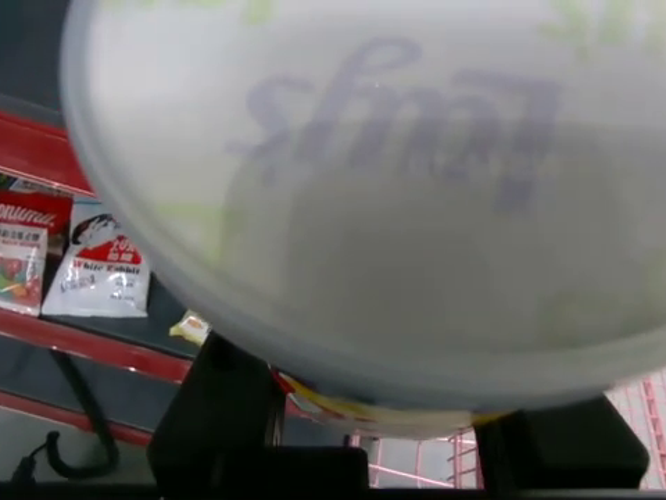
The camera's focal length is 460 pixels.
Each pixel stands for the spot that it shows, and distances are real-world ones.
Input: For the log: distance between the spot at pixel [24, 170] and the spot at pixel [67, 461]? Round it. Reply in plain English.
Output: Straight-line distance, the spot at pixel [24, 170] to the spot at pixel [67, 461]: 90cm.
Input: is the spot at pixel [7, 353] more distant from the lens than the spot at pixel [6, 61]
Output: yes
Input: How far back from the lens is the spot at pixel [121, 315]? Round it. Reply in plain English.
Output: The camera depth at the spot at pixel [121, 315] is 63cm.
